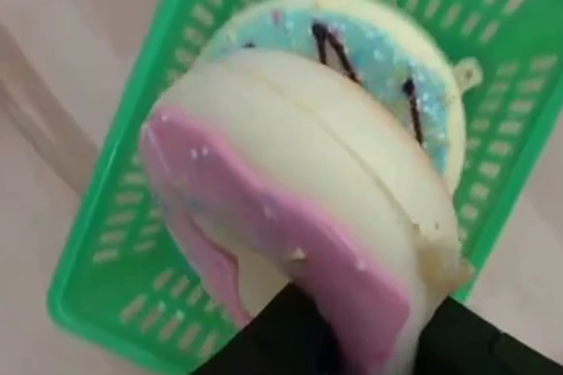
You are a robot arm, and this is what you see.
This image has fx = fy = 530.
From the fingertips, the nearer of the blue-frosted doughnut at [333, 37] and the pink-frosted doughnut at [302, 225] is the pink-frosted doughnut.
